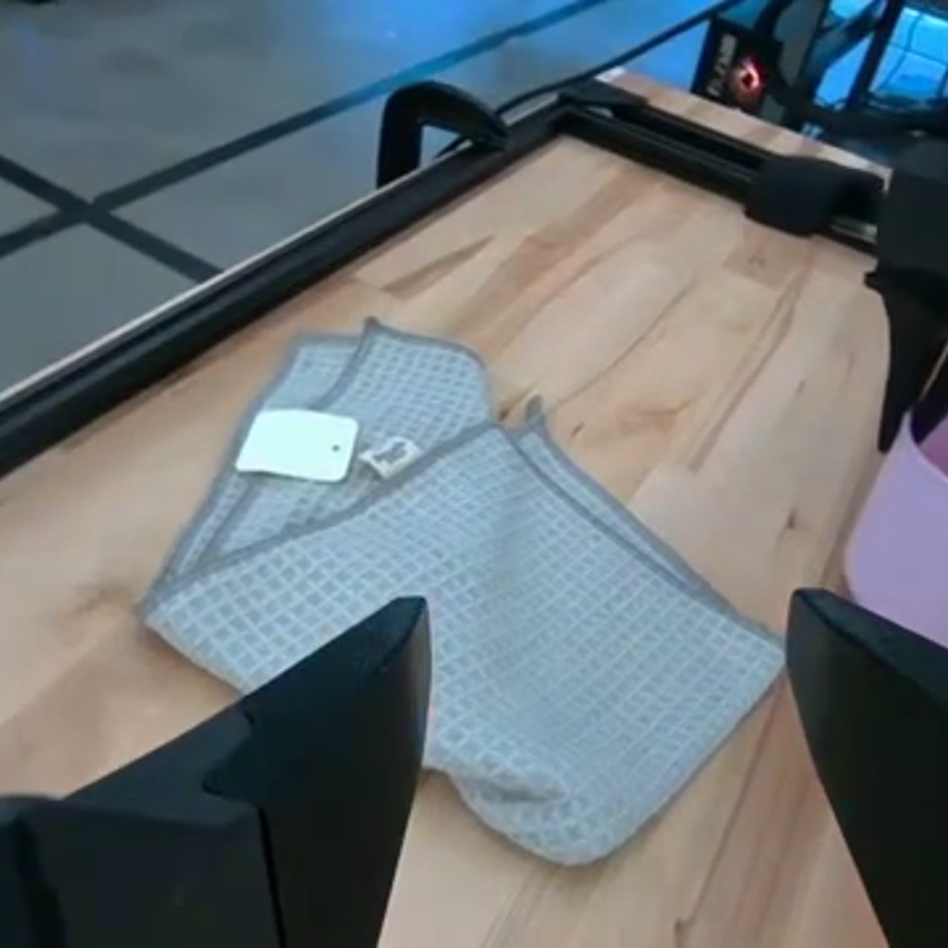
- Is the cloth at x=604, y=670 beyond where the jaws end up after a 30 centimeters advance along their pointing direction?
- No
